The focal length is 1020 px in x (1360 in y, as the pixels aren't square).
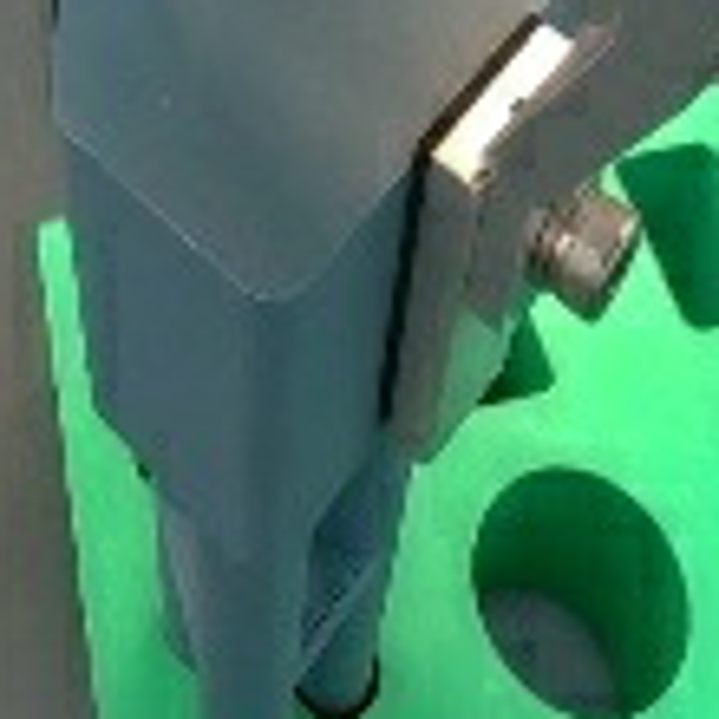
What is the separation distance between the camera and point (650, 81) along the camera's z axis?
0.339ft

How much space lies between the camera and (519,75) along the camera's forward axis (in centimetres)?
12.2

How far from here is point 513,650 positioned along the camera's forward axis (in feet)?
0.972

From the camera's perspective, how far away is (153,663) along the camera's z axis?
23.2 centimetres

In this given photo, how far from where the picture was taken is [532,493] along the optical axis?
0.279m

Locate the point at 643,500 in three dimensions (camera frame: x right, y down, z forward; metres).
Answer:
(0.071, 0.027, 0.273)

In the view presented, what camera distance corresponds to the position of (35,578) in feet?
0.955

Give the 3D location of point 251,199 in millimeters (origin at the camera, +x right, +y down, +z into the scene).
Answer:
(-12, -13, 112)

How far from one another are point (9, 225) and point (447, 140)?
27.1cm

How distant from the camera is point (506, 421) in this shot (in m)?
0.279

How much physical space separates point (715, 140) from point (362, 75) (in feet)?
0.816

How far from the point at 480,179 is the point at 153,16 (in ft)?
0.139

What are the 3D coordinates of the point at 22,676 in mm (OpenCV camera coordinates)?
(-95, 68, 277)

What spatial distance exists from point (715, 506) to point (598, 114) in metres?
0.186

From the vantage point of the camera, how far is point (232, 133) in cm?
11.6

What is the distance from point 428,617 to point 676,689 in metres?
0.058

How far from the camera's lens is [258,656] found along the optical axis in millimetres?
160
